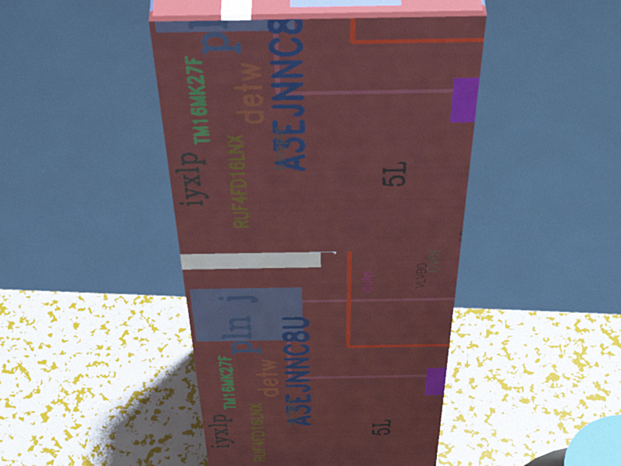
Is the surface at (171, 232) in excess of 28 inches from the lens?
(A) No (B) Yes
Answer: B
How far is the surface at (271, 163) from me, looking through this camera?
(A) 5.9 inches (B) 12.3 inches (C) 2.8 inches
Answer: B
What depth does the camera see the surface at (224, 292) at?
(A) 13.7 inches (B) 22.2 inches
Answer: A
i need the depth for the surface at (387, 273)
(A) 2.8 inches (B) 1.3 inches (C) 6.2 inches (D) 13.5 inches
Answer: D
